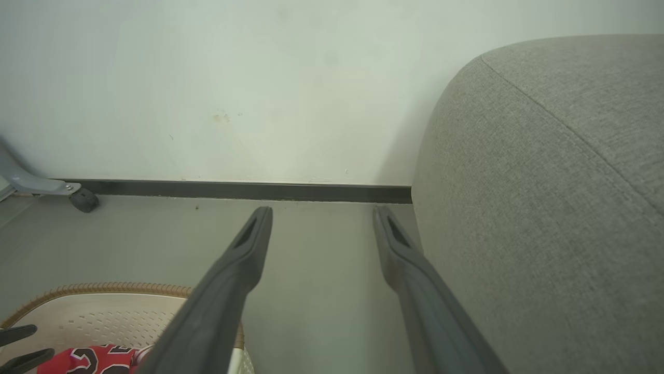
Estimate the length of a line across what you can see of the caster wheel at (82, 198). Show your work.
Actual size ≈ 5.6 cm
Endpoints: (76, 192), (94, 210)
Size in the image = sqrt((94 - 76)^2 + (210 - 192)^2) = 25 px
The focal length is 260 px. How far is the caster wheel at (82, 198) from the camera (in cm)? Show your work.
Depth = focal length * actual size / size in the image = 260 * 5.6 / 25 = 58.2 cm
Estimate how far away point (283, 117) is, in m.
0.456
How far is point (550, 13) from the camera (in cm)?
30.1
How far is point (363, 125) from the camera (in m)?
0.450
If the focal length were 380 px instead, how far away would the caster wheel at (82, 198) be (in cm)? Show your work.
Depth = focal length * actual size / size in the image = 380 * 5.6 / 25 = 85.1 cm
